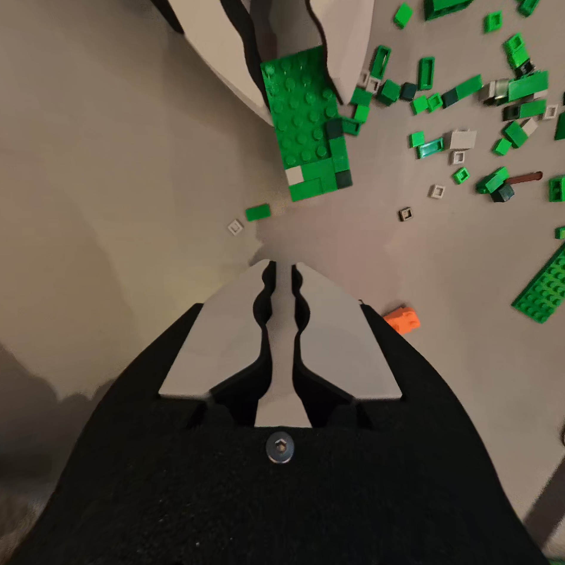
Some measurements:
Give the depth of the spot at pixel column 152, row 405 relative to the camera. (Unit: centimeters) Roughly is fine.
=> 6 cm.
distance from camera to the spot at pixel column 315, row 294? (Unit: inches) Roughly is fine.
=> 4 in.
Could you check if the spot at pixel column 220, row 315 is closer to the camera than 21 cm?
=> Yep.
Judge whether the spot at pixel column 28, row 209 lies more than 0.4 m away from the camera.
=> Nope.
